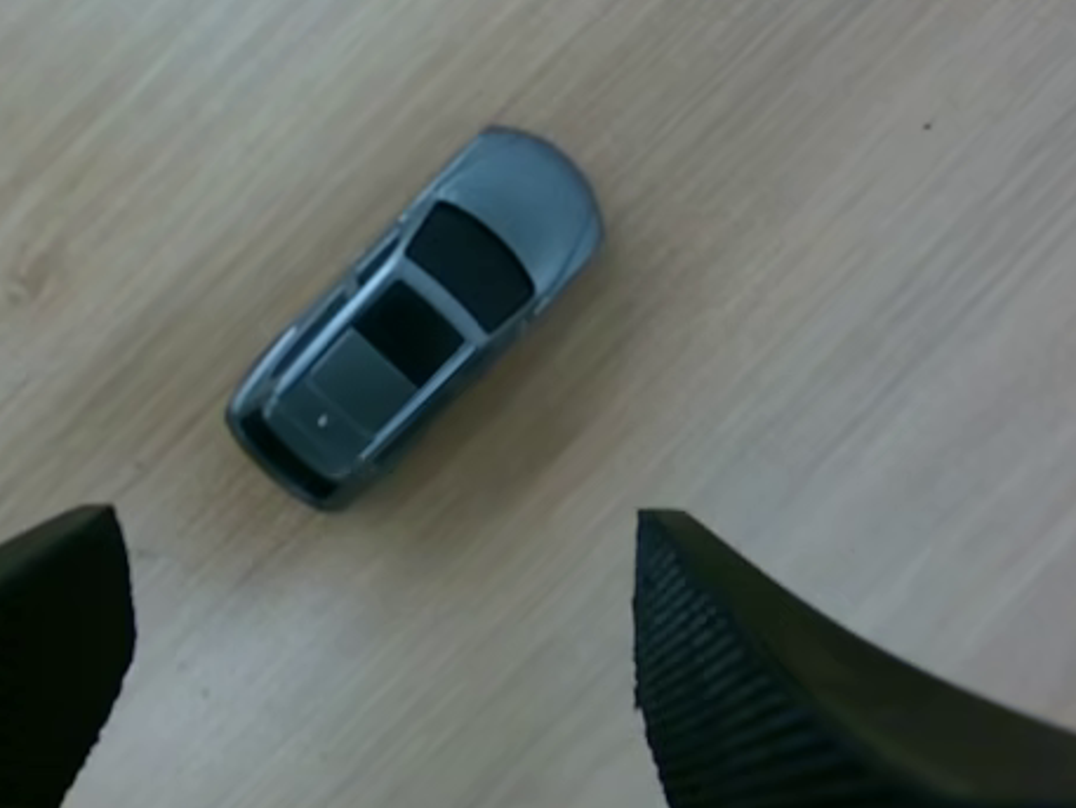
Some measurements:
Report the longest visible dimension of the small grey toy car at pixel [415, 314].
I'd guess 6.4 centimetres.
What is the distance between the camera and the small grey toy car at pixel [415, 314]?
About 13.1 centimetres from the camera.
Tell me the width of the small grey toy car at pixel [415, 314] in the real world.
Something like 2.4 centimetres.
